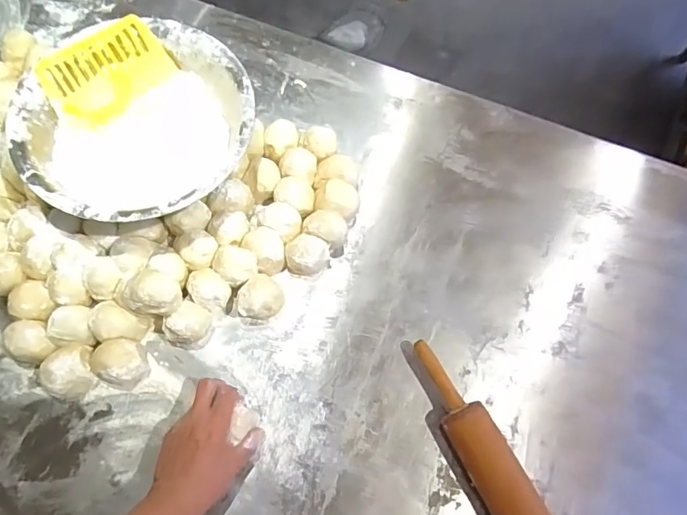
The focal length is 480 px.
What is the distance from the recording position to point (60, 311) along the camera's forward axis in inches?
21.17

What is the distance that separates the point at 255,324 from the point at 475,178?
1.260 ft

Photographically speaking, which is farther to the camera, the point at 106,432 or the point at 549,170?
the point at 549,170

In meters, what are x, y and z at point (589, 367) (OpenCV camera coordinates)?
(0.314, 0.141, 0.638)

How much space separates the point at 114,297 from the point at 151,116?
254 millimetres

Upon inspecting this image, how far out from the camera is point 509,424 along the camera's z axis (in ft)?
1.963

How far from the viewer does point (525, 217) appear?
0.707m

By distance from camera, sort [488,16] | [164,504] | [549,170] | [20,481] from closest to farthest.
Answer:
[164,504] < [20,481] < [549,170] < [488,16]

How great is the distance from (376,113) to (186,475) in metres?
0.565

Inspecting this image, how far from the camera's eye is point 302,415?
57.1 centimetres

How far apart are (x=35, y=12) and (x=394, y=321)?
2.527ft

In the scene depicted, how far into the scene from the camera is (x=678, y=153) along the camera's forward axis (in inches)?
62.82

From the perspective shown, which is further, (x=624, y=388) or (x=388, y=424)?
(x=624, y=388)

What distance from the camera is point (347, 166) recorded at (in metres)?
0.648

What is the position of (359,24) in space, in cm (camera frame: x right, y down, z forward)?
(5.6, -89.4, 183.9)

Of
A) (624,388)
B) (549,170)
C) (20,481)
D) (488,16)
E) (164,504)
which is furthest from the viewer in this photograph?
(488,16)

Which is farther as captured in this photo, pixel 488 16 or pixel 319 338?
pixel 488 16

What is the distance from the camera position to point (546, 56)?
180.7cm

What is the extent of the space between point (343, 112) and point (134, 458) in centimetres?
55.8

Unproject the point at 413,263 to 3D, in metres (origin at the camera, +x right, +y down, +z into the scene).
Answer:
(0.094, 0.008, 0.662)

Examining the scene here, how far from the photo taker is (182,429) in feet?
1.618

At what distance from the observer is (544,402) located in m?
0.613

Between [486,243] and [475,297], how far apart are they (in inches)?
3.29
